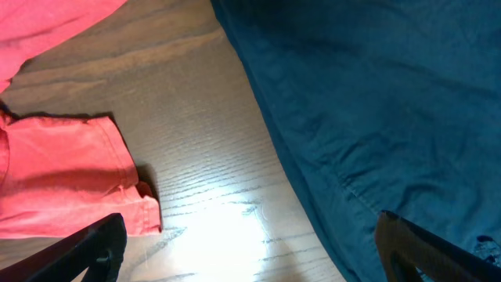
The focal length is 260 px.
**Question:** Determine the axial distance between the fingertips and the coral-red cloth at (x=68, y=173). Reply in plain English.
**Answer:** The coral-red cloth at (x=68, y=173): 6.5 inches.

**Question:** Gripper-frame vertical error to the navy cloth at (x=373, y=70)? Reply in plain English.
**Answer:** Go 1.2 inches up.

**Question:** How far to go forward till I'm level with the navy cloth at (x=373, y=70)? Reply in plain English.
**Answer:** The navy cloth at (x=373, y=70) is 7.2 inches ahead.

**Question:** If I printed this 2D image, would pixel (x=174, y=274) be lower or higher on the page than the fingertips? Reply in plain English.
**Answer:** In the 2D image, pixel (x=174, y=274) appears lower than the fingertips.

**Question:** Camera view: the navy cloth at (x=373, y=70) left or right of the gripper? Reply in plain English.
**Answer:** Right for the navy cloth at (x=373, y=70).

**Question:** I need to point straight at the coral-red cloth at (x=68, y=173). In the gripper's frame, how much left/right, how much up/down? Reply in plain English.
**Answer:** It's 7.9 inches left and 3.1 inches down.

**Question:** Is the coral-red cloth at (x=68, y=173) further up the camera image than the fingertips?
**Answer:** Yes.

